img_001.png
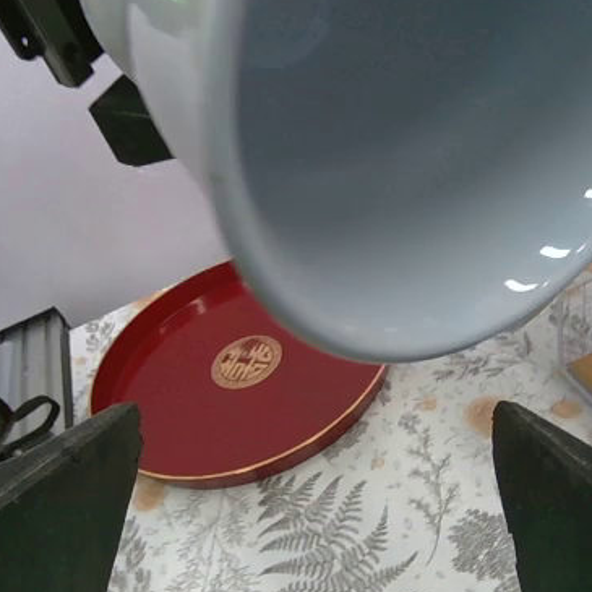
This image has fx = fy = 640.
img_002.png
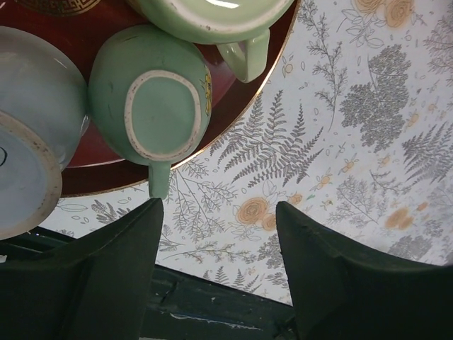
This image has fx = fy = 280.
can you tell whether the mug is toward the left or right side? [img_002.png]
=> left
